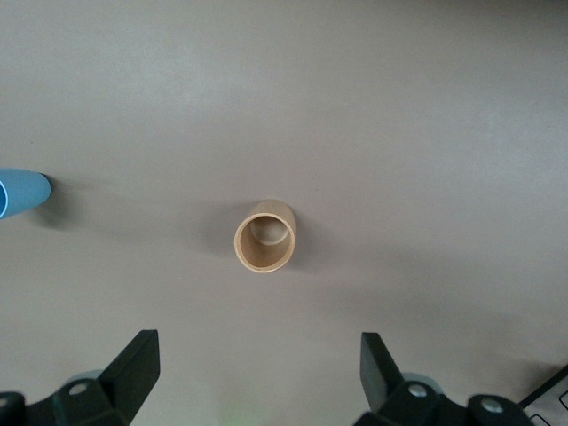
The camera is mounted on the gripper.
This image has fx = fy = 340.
Estimate depth: the blue cup @ <22, 193>. (in inches) Digits only.
19.9

Need depth of the spot at <493, 296> from the camera. (in inches) Digits only.
23.0

What distance separates the open-mouthed brown cup @ <264, 238> from the camera (inches)? Digits only.
22.1

